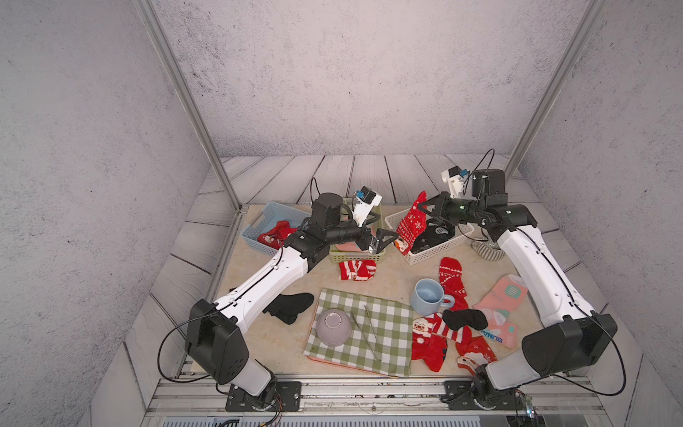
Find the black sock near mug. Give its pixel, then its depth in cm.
(477, 319), 85.8 cm
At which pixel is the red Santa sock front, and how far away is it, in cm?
(472, 350), 80.6 cm
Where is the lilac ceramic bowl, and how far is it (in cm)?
(334, 325), 81.0 cm
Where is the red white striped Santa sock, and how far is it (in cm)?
(455, 319), 87.6 cm
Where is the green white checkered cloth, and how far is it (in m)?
(380, 338), 0.850 m
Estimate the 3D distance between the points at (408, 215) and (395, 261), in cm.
29.6
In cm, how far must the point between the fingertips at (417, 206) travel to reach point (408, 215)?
4.6
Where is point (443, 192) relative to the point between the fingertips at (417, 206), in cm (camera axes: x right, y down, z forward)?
3.8, -2.8, -9.6
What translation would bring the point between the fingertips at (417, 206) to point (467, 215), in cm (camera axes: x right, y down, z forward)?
8.5, 2.9, -12.6
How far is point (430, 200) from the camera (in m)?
0.722
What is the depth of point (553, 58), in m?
0.822
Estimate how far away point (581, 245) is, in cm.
79.4
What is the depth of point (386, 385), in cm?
77.4
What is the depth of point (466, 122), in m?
0.980
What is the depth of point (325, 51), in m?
0.807
